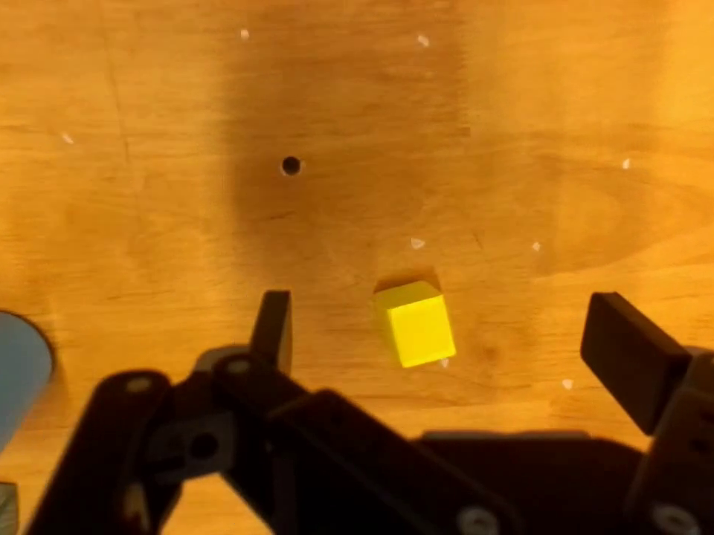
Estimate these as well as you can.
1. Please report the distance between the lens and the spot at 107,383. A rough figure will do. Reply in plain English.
106 mm.
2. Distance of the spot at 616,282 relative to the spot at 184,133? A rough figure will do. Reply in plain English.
About 241 mm apart.
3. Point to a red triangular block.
No red triangular block in view, so I can't say.
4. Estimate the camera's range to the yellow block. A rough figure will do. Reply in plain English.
It's about 276 mm away.
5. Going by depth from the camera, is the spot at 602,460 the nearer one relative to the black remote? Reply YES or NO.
The camera can't see the black remote from here.
